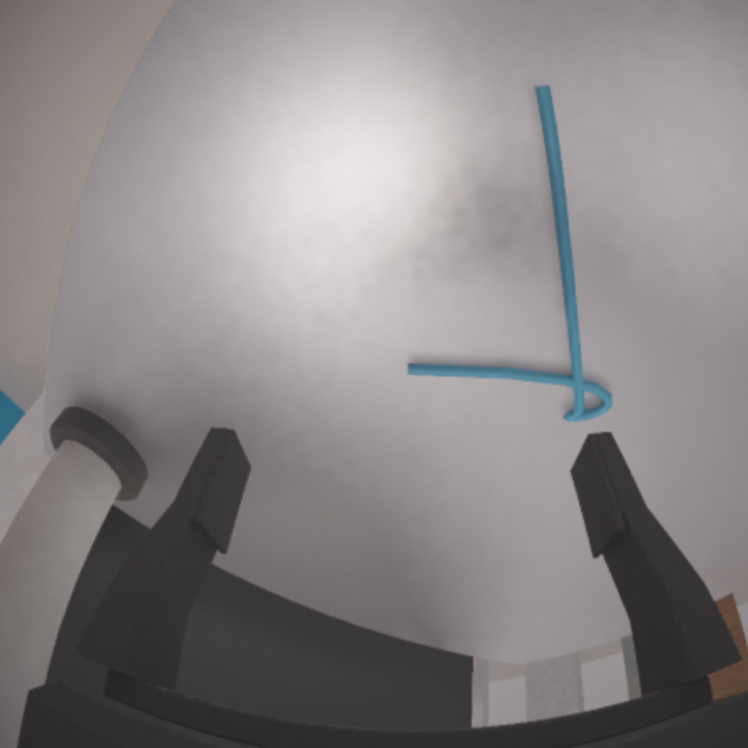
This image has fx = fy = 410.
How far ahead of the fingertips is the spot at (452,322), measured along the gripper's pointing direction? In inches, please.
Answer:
3.0 in along the approach axis.
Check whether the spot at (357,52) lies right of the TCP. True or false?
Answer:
false
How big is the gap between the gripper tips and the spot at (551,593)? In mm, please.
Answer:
Approximately 341 mm.
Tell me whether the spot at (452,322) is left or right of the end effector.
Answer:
From what I can see, right.
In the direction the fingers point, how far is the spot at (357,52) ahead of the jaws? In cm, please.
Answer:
The spot at (357,52) is 8.3 cm ahead.
